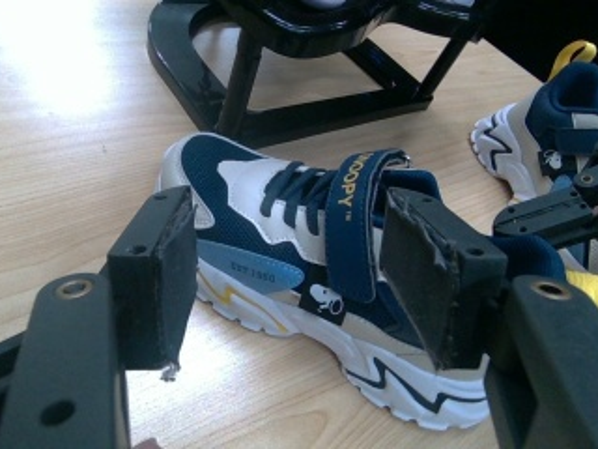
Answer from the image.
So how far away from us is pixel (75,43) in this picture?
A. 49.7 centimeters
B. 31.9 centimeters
B. 31.9 centimeters
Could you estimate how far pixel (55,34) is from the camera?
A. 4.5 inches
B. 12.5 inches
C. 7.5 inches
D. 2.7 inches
B. 12.5 inches
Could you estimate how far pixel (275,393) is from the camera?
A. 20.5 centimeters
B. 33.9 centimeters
A. 20.5 centimeters
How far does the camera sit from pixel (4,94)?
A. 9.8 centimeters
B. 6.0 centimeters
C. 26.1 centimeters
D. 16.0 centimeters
C. 26.1 centimeters
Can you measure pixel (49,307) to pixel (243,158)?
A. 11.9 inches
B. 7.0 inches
B. 7.0 inches
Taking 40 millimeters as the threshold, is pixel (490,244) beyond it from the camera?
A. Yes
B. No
A. Yes
